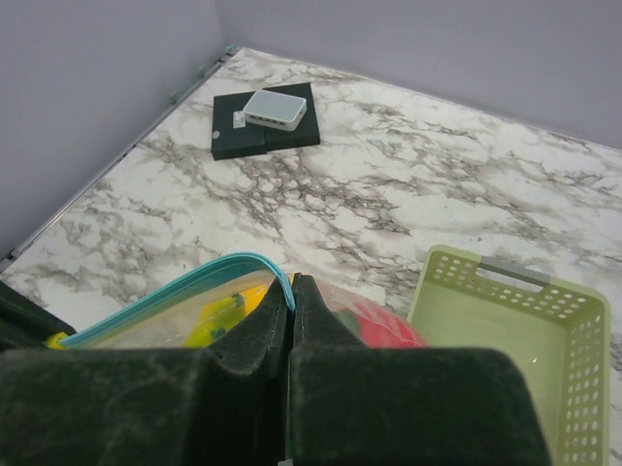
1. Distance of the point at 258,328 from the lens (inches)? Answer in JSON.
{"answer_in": 3.6}
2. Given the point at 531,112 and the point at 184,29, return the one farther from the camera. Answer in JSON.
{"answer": "point at 184,29"}
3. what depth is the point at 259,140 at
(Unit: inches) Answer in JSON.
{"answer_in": 27.4}
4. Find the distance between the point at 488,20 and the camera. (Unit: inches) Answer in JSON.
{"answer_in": 24.3}
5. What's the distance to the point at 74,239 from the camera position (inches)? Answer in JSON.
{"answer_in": 24.9}
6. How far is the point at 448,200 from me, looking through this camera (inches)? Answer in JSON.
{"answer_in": 24.6}
